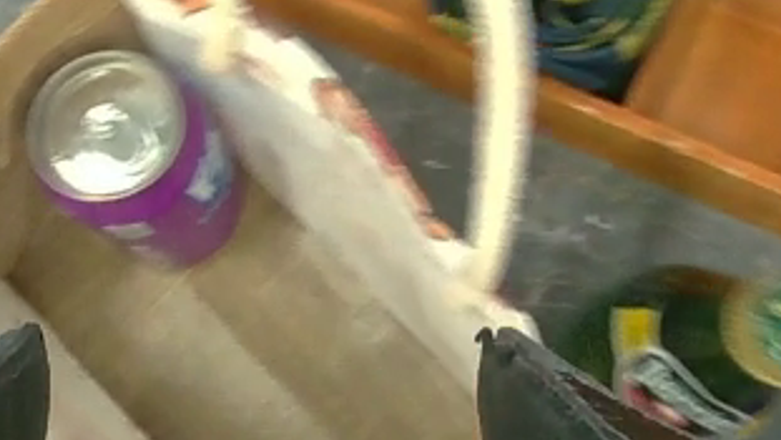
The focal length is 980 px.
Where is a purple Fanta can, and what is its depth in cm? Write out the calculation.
Location: (129, 147)
Endpoints: (89, 225), (190, 88)
Apparent size = √((190 − 89)² + (225 − 88)²) = 170 px
True size ≈ 6.0 cm
Distance = focal length × true size ÷ apparent size = 980 × 6.0 ÷ 170 = 34.6 cm
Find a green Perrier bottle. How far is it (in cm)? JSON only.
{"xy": [699, 348], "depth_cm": 27.1}
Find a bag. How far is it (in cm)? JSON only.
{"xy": [262, 426], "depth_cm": 42.2}
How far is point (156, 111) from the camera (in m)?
0.337
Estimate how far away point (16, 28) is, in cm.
30.7
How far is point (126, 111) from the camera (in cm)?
33.8
